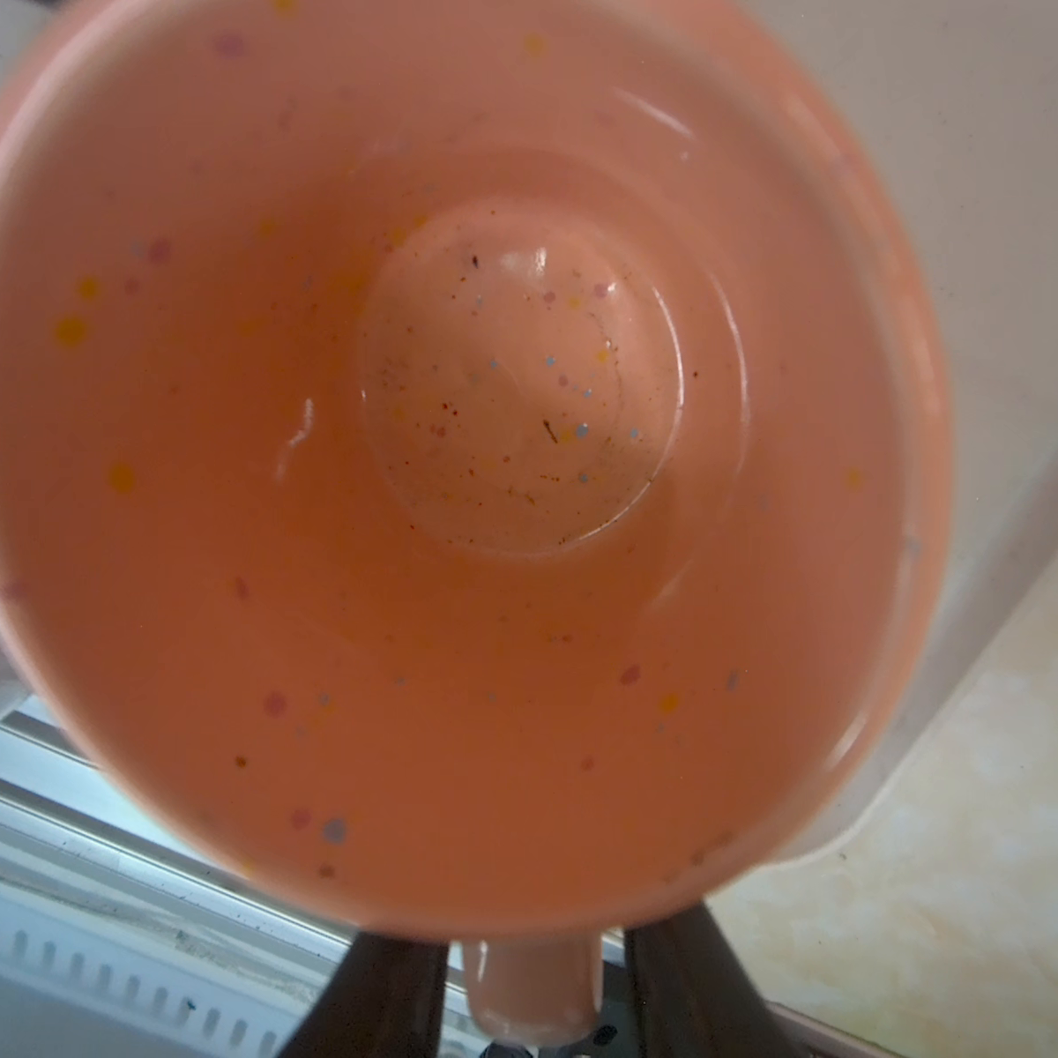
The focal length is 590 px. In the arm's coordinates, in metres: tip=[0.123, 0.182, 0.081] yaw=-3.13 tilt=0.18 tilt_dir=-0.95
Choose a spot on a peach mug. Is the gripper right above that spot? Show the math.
Peach mug: at (439, 402)
Spot straight below the gripper: (525, 845)
Gap right in the image: about -0.020 m
Gap up in the image: about 0.059 m
Image right, in the arm's axes = (cos(yaw), sin(yaw)) = (cos(-3.13), sin(-3.13)) = (-1.000, -0.012)
Image up, in the arm's axes = (-sin(yaw), cos(yaw)) = (0.012, -1.000)
Move = gap right * image right + gap up * image up = -0.020 * (-1.000, -0.012) + 0.059 * (0.012, -1.000) = (0.021, -0.059) m
Goal = tip + move = (0.123, 0.182) + (0.021, -0.059) = (0.144, 0.123) m
Distance to move = sqrt(0.021^2 + (-0.059)^2) = 0.063 m
Lined up (within 0.02 m)? 0.063 >= 0.02, so no
